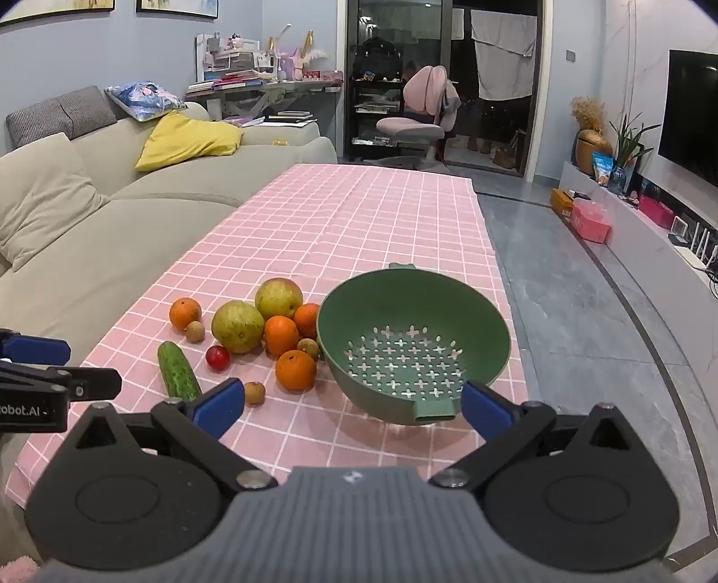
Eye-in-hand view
how much farther the point at (550, 203) is than the point at (455, 322)	174.5 cm
nearer the camera, the point at (464, 564) or the point at (532, 142)	the point at (464, 564)
estimated depth of the point at (402, 131)	201.8 cm
the point at (93, 422) depth (from camera)	6.8 cm
lens-to-point at (460, 488) distance	5.5 cm
the point at (532, 142) distance from the point at (460, 488)	313.8 cm
